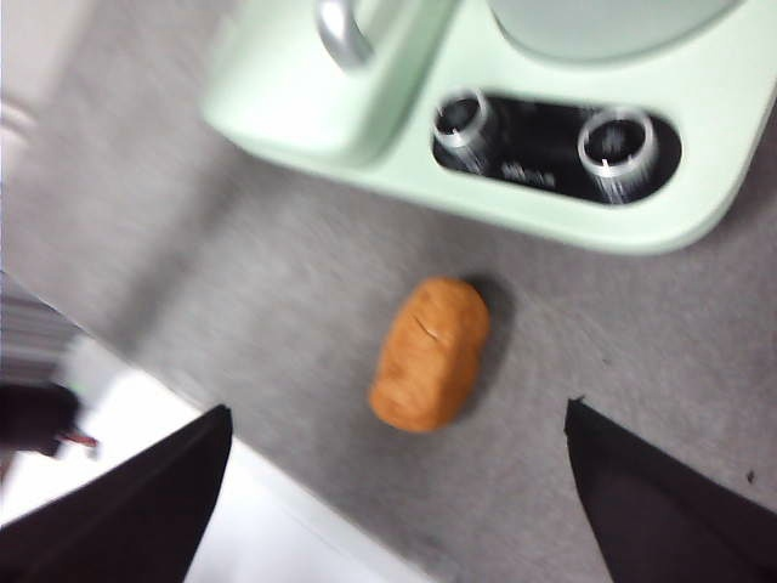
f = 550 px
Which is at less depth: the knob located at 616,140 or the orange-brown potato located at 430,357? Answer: the knob
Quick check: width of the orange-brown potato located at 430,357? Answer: approximately 5.6 centimeters
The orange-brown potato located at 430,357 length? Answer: approximately 9.0 centimeters
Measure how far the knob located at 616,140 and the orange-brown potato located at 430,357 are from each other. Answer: approximately 14.3 centimeters
